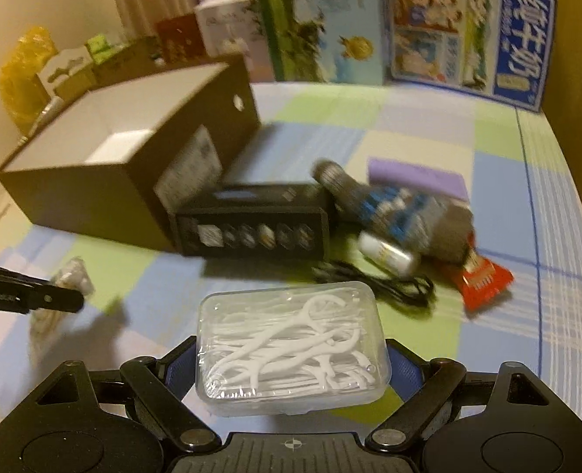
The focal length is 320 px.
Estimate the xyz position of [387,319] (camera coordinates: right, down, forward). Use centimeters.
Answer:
(7.4, 6.2, 23.6)

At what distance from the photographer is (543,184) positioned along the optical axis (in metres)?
0.307

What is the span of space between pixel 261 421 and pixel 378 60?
0.532 metres

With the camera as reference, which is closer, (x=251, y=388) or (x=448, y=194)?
(x=251, y=388)

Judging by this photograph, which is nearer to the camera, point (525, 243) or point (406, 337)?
point (406, 337)

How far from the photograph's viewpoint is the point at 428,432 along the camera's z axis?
0.191 ft

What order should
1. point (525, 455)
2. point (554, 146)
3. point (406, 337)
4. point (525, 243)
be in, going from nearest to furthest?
point (525, 455)
point (406, 337)
point (525, 243)
point (554, 146)

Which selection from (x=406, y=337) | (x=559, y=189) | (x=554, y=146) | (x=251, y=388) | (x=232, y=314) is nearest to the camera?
(x=251, y=388)

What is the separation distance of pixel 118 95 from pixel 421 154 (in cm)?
49.6

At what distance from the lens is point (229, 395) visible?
0.104 m

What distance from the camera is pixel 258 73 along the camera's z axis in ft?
1.875

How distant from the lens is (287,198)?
0.835ft

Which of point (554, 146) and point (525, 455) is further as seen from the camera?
point (554, 146)

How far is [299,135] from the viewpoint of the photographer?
430 millimetres

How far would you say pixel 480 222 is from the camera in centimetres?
28.5

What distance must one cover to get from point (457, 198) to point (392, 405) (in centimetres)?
21.9

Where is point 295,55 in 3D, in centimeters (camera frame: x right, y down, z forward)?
(0.8, -32.3, 51.9)

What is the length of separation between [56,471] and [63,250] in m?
0.410

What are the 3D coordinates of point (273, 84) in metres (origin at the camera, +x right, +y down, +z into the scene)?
(-0.032, -0.291, 0.574)

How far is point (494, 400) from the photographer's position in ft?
0.196

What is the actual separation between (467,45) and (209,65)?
0.404 m

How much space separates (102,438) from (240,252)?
0.212 metres

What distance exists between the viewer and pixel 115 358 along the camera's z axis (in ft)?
0.791
